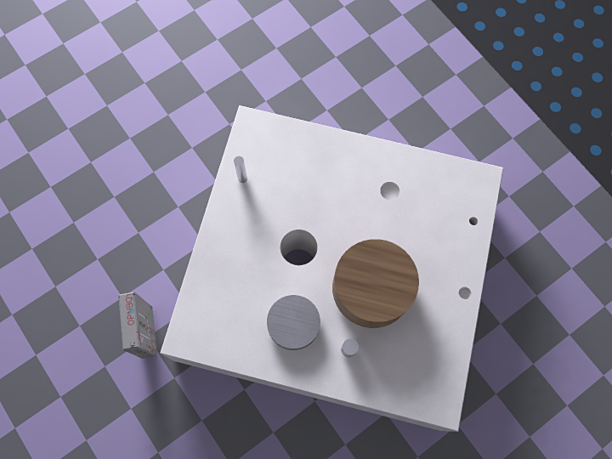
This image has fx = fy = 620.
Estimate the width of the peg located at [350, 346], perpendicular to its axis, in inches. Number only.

0.4

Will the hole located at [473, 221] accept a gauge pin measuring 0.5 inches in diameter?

no

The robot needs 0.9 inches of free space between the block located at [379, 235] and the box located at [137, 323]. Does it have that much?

no

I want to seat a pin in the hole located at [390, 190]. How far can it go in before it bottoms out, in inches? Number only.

0.2

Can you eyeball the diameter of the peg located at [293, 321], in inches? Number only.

1.3

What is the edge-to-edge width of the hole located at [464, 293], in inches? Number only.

0.3

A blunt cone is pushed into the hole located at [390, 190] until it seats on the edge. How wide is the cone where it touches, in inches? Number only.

0.5

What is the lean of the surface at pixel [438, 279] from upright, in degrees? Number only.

90

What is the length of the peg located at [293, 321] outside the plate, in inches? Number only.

0.4

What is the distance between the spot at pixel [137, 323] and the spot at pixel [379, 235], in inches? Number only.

6.5

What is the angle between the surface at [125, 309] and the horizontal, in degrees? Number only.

1

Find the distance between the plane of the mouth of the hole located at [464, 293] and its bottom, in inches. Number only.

0.2

